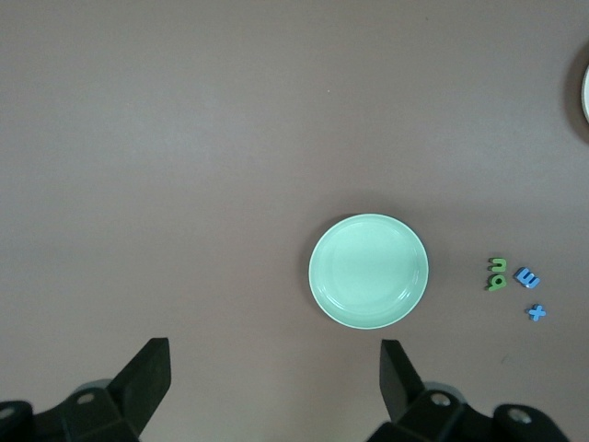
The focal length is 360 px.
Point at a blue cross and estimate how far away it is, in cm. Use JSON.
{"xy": [535, 312], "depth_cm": 62.6}
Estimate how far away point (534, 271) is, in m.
0.620
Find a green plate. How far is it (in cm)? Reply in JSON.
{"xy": [369, 261], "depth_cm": 61.4}
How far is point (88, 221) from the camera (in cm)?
61.1
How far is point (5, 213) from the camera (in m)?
0.609
